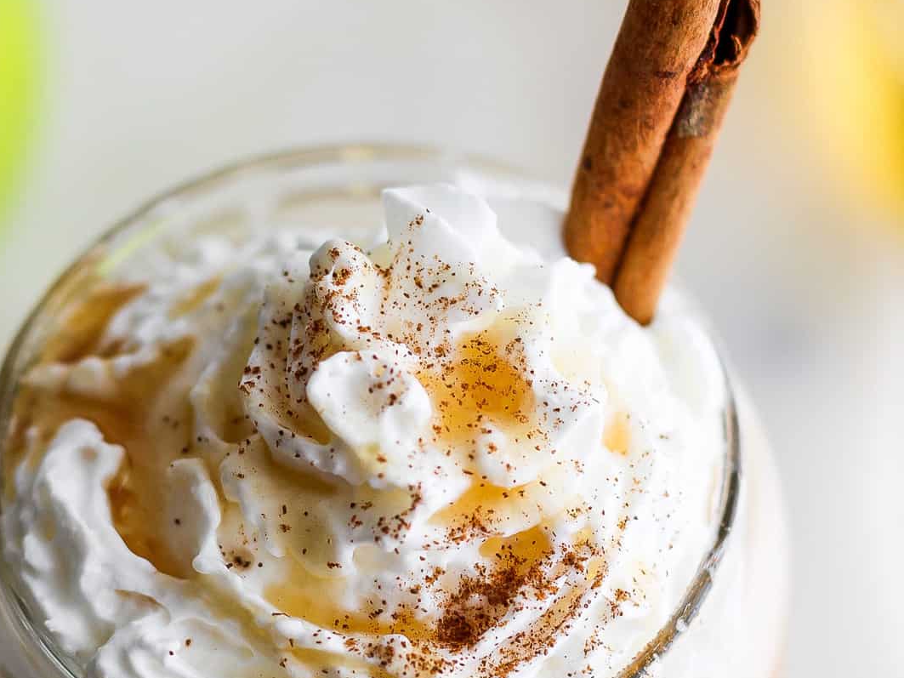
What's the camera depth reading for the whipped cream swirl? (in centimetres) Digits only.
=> 24.6
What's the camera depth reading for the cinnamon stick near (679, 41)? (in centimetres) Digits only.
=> 25.1
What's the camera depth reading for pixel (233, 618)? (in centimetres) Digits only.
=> 24.7
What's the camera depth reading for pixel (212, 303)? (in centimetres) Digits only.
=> 27.1
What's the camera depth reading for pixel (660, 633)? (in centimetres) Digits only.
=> 24.8
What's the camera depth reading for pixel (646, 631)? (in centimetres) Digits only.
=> 24.8
